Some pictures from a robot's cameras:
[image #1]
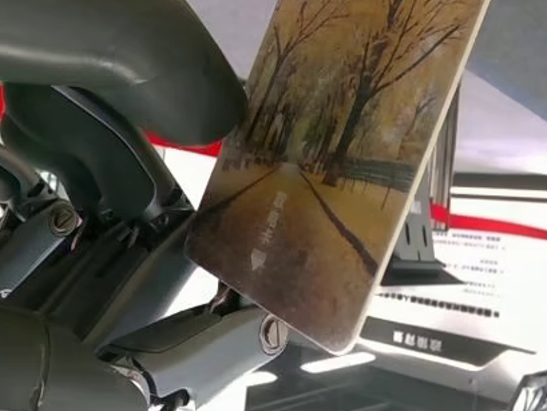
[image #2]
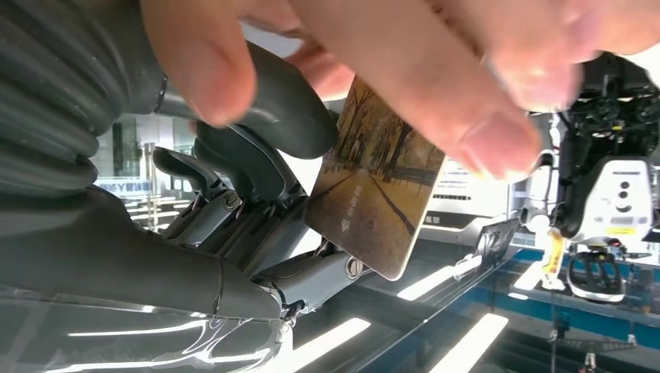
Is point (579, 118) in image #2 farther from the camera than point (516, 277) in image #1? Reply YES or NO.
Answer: NO
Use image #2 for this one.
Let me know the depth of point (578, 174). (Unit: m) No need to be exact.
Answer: 1.5 metres
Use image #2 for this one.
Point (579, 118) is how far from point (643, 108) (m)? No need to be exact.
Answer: 0.2 metres
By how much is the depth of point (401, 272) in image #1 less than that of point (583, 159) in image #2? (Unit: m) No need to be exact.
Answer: 0.2 metres
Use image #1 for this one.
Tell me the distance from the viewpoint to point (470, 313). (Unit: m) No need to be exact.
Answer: 7.5 metres
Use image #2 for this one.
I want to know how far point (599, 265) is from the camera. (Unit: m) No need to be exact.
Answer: 1.5 metres
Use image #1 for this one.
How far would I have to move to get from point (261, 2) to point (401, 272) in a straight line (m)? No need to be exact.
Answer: 1.6 metres
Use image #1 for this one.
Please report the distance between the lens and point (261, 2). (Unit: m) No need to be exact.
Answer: 2.4 metres
